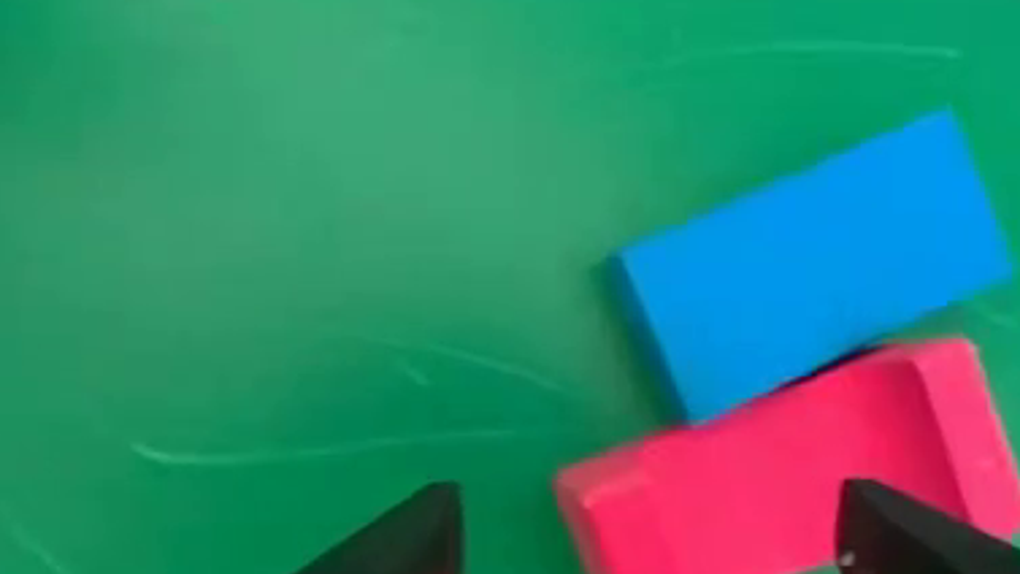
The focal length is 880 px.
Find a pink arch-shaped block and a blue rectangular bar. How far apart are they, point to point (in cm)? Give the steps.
Pink arch-shaped block: at (788, 502), depth ~ 13.2 cm
Blue rectangular bar: at (807, 258), depth ~ 13.3 cm
Gap across the image ~ 3.7 cm
Depth gap = 13.3 - 13.2 = 0.1 cm
Total distance = sqrt(gap across the image**2 + depth gap**2) = sqrt(3.7**2 + 0.1**2) = 3.7 cm
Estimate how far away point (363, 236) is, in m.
0.14
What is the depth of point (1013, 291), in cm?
15.5
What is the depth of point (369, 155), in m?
0.14
